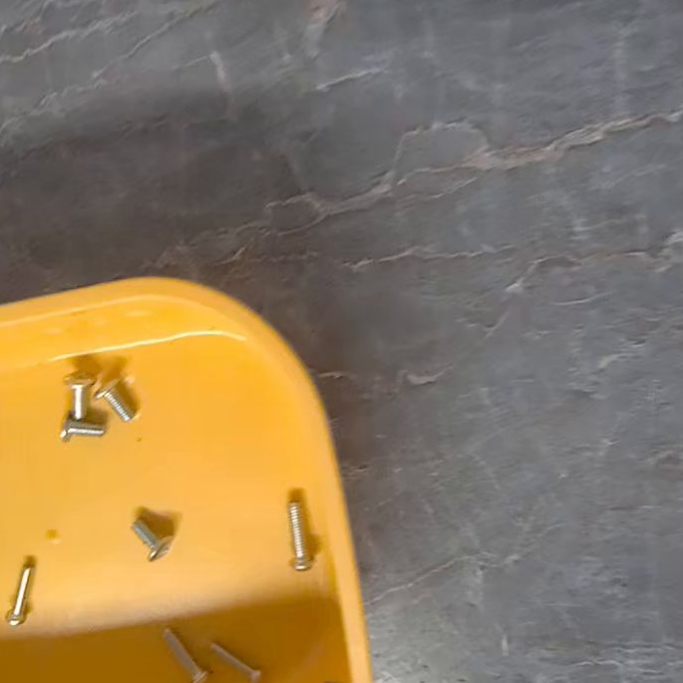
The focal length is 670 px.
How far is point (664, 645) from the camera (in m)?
0.238
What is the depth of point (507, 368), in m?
0.234
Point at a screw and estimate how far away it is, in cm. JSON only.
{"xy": [297, 512], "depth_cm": 24.6}
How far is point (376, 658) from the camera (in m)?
0.255
